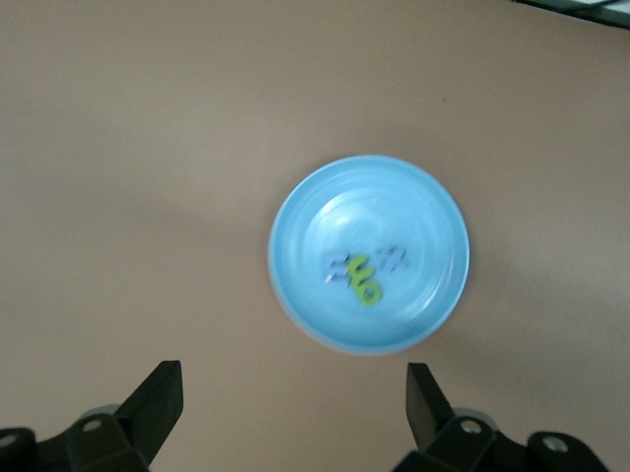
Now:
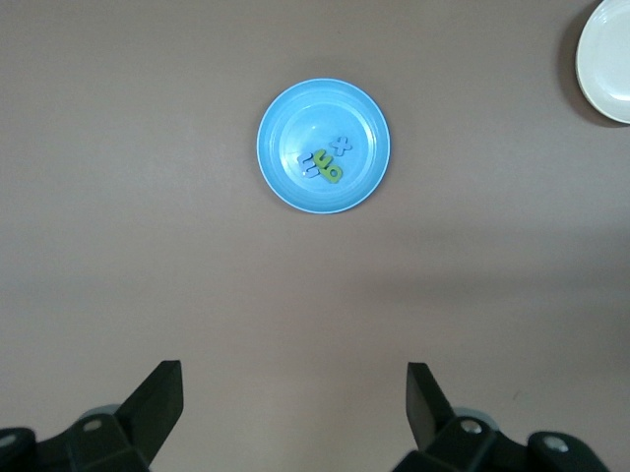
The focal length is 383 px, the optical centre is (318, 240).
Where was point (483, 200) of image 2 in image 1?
[577, 405]
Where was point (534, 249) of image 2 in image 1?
out of view
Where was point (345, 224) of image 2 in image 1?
[361, 364]
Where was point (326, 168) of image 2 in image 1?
[361, 283]
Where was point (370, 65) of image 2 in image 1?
[473, 159]
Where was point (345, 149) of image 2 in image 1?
[397, 265]
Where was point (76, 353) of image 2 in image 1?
out of view
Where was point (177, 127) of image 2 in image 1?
[184, 159]
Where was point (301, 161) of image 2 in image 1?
[330, 262]
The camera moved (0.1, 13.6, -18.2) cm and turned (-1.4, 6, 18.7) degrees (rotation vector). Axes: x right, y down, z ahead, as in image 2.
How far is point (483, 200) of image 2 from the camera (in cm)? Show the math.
Same point in image 1: (577, 405)
Lens distortion: small
Corrected for the turn = (577, 405) rotated by (1.4, -6, -18.7) degrees = (555, 305)
Shift in y = 305 − 200 = 105 px
Pixels from centre = 305 − 240 = 65 px
Depth = (focal length × move down − pixels from centre × move ahead) / shift = (383 × 13.6 − 65 × (-18.2)) / 105 = (5208.8 − (-1183)) / 105 = 6391.8 / 105 = 60.9 cm
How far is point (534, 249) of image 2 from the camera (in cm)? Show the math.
Same point in image 1: out of view, so can't triangulate
Estimated depth ≈ 60.9 cm
